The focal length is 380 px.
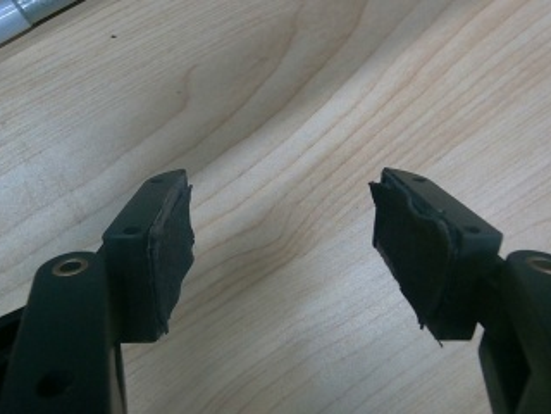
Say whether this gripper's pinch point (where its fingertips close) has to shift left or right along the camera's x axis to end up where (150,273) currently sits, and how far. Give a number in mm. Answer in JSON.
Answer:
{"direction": "left", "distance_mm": 30}

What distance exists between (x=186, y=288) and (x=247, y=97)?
0.077 metres

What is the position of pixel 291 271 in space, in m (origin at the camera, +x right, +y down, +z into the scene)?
(0.006, 0.024, 0.139)

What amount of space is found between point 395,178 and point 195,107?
82 millimetres

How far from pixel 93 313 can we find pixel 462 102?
157mm

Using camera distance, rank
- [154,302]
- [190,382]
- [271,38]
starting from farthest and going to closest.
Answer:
1. [271,38]
2. [190,382]
3. [154,302]

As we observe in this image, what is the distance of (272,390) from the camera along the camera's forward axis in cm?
13.2

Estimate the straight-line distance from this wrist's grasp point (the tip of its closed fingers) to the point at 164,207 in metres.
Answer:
0.040

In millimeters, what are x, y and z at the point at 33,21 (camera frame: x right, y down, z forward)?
(-92, -71, 137)

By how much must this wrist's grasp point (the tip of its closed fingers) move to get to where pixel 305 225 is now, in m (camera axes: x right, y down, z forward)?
(0.007, 0.005, 0.030)

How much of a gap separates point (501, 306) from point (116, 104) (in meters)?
0.137

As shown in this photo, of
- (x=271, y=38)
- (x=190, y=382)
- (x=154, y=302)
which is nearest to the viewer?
(x=154, y=302)

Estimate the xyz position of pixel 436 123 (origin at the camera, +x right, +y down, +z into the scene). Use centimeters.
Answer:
(6.5, -3.4, 15.5)

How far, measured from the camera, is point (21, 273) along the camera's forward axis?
0.128 metres

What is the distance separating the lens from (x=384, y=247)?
105mm

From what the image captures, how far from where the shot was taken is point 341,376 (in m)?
0.135

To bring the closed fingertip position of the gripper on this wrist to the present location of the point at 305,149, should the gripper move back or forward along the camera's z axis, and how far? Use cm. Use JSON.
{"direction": "forward", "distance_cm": 3.5}

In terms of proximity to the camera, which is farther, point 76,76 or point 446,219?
point 76,76

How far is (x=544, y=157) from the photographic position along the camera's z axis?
15.9 centimetres

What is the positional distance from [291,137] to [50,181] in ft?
0.301

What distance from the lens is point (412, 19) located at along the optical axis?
161 millimetres

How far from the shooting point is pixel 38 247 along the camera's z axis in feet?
0.425

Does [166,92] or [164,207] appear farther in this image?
[166,92]

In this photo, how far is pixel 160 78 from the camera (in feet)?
0.472

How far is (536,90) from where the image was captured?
0.163 meters

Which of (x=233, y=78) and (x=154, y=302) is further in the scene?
(x=233, y=78)

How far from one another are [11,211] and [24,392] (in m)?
0.106
